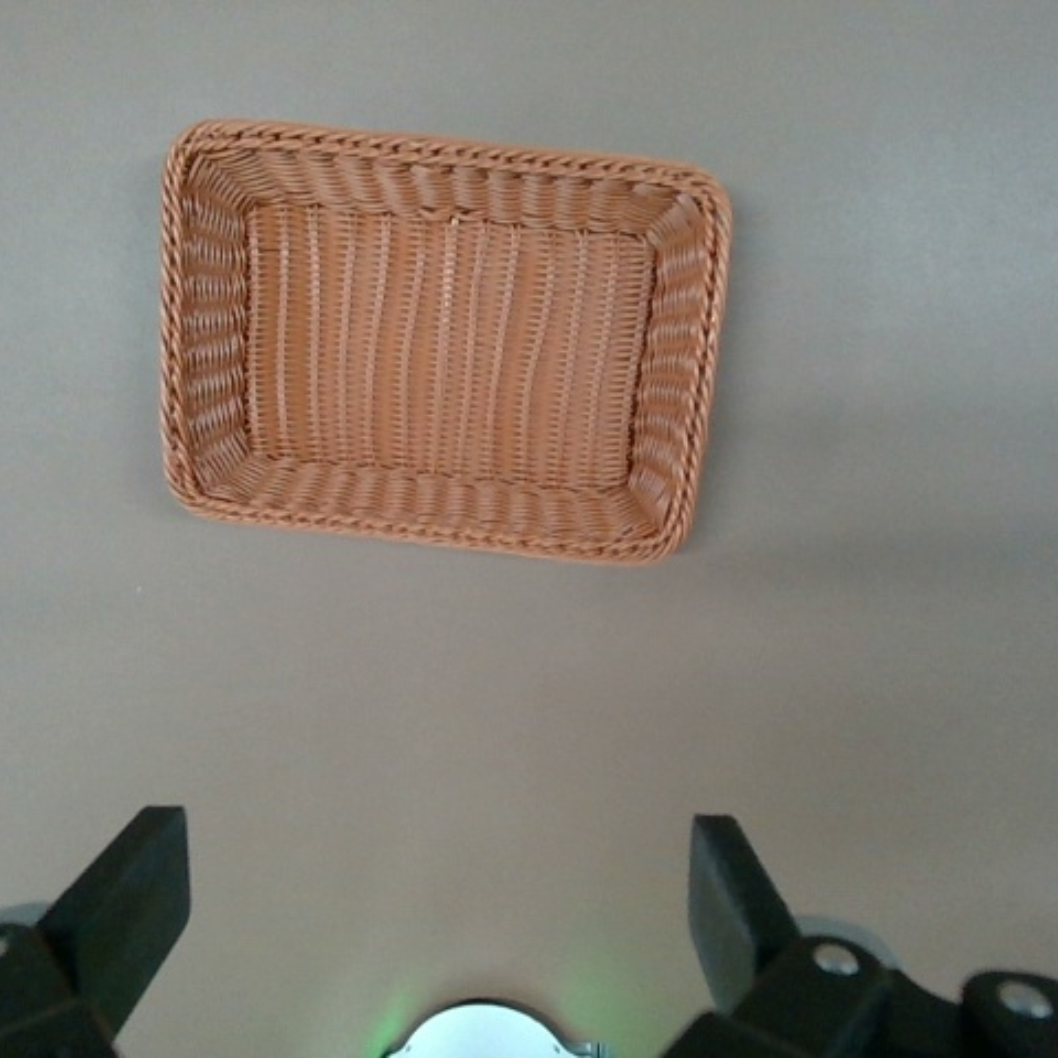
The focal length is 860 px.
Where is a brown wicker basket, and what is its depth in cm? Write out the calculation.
Pixel: (435, 340)
Edge pixels: (164, 315), (713, 369)
Size in the image = sqrt((713 - 164)^2 + (369 - 315)^2) = 552 px
Physical size: about 34.1 cm
Depth = focal length * physical size / size in the image = 860 * 34.1 / 552 = 53.1 cm
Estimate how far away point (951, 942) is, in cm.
68.0
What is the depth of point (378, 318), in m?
0.581
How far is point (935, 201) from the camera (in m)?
0.552
